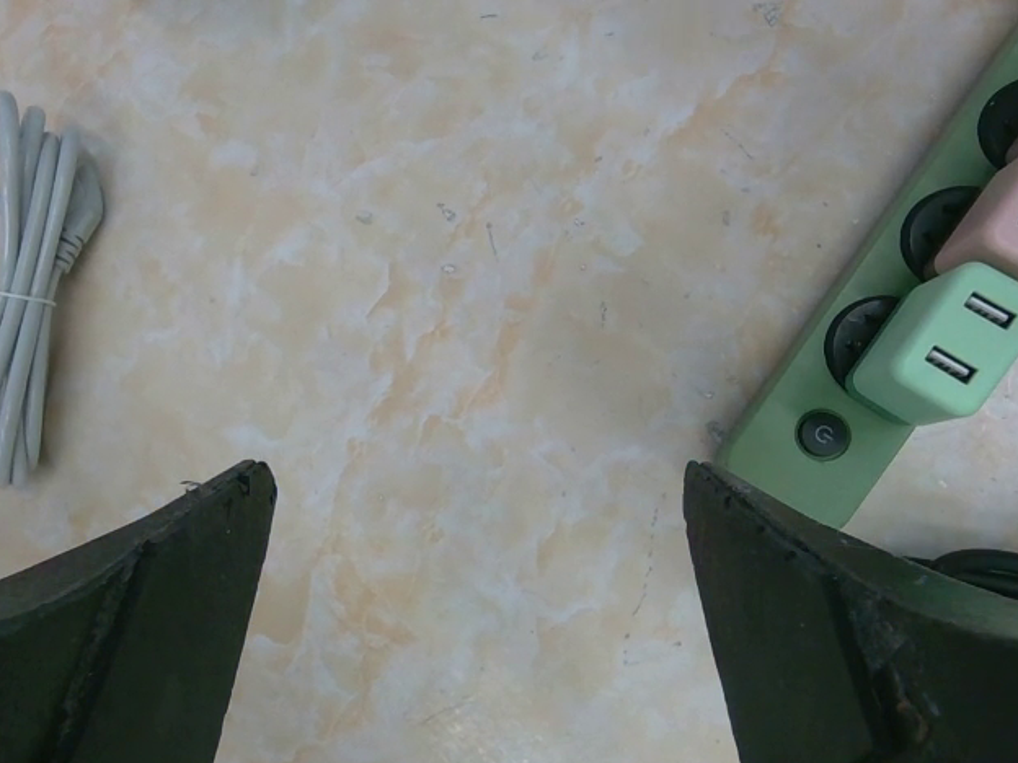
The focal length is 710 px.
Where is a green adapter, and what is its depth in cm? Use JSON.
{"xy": [956, 333], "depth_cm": 18.9}
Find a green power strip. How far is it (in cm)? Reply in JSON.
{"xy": [823, 486], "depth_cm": 23.7}
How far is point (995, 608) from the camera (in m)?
0.077
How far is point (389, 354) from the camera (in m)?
0.308
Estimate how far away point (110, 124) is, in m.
0.353
